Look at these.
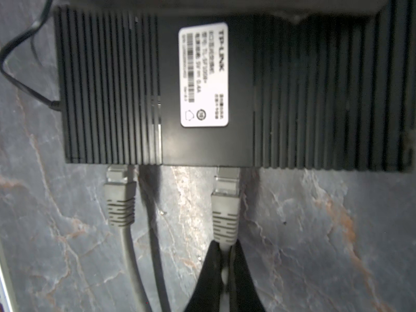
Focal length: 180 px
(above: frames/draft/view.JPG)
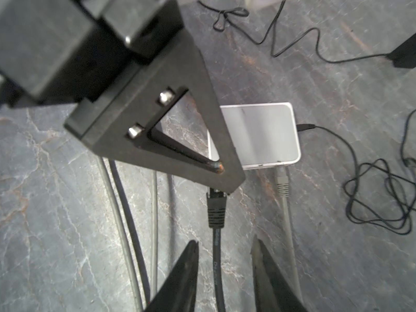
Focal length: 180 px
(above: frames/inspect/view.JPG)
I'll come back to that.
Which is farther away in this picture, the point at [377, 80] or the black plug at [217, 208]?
the point at [377, 80]

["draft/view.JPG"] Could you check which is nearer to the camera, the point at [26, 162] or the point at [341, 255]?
the point at [341, 255]

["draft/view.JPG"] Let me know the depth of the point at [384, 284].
3.1 inches

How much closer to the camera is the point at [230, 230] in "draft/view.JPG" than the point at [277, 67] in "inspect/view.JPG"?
6.1 inches

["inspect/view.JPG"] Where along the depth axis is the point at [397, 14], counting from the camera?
10.0 inches

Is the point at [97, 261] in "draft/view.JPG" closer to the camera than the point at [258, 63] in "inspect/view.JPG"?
yes

